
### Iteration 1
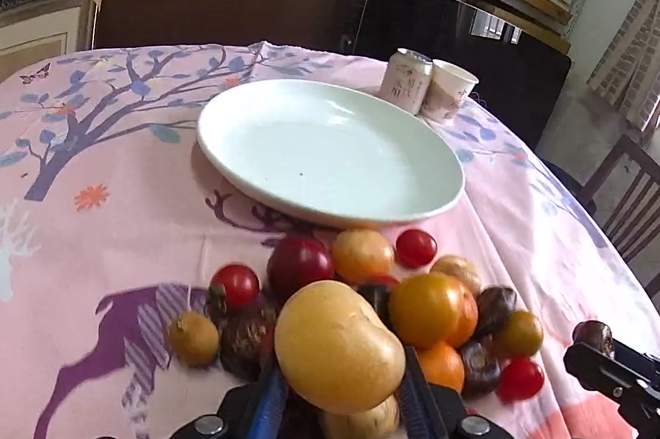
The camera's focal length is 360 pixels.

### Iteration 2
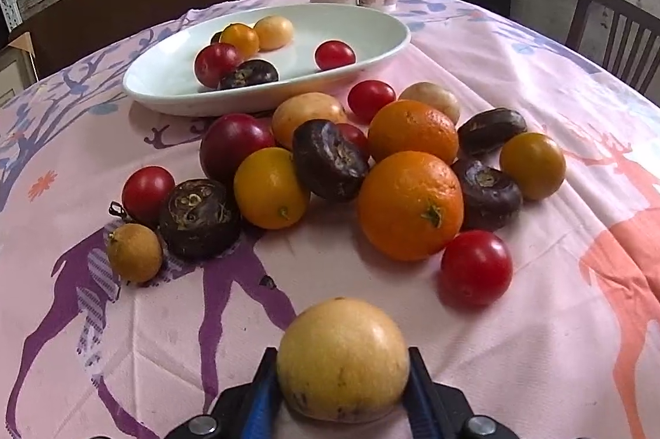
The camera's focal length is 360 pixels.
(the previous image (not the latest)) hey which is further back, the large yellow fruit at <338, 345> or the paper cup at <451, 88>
the paper cup

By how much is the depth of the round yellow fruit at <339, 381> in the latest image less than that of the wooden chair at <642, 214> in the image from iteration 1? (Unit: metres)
0.591m

